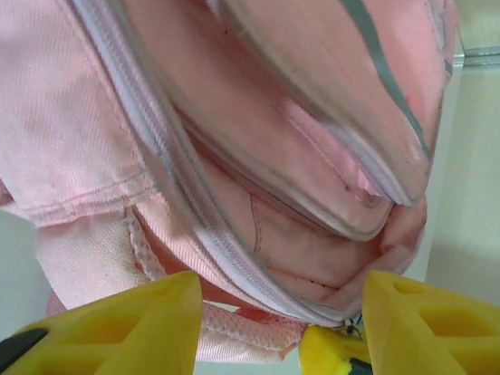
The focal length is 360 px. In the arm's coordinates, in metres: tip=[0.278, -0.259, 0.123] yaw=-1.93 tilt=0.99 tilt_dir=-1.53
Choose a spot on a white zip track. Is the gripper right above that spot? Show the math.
White zip track: pixel (158, 158)
Where the gripper would land: (178, 255)
Error right in the picture ≈ -0.009 m
Error up in the picture ≈ 0.034 m
Picture right, in the arm's axes = (cos(yaw), sin(yaw)) = (cos(-1.93), sin(-1.93)) = (-0.352, -0.936)
Picture up, in the arm's axes = (-sin(yaw), cos(yaw)) = (0.936, -0.352)
Move = error right × picture right + error up × picture up = -0.009 × (-0.352, -0.936) + 0.034 × (0.936, -0.352) = (0.035, -0.004) m
Goal = tip + move = (0.278, -0.259) + (0.035, -0.004) = (0.313, -0.263) m
Length of the move = √(0.035² + (-0.004)²) = 0.035 m
Lined up (within 0.02 m)? 0.035 ≥ 0.02, so no
